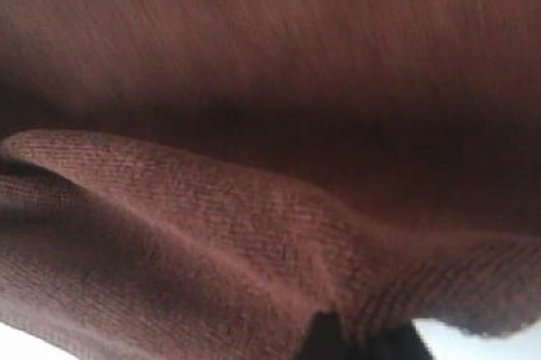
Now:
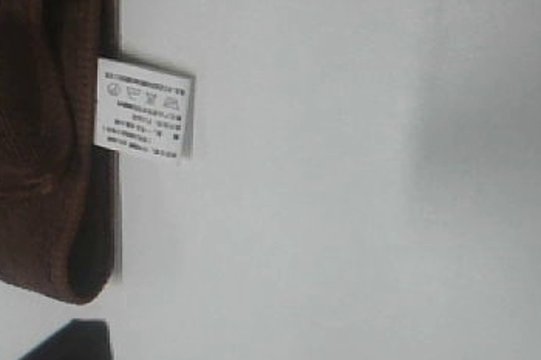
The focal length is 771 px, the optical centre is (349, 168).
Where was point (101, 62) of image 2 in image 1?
out of view
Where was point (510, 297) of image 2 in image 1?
out of view
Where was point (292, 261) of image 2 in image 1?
out of view
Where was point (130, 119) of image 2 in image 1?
out of view
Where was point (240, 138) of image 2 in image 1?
out of view
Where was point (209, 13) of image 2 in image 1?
out of view
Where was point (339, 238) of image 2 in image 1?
out of view
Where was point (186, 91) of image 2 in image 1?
out of view
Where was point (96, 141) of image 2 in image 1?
out of view
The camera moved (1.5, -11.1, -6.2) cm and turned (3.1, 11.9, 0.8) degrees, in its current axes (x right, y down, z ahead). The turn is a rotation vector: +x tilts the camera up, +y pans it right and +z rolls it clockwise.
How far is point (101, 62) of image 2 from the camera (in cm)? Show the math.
In image 1: out of view, so can't triangulate
Estimated depth ~ 21.4 cm
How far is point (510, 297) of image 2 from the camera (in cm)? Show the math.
In image 1: out of view, so can't triangulate
Estimated depth ~ 18.4 cm
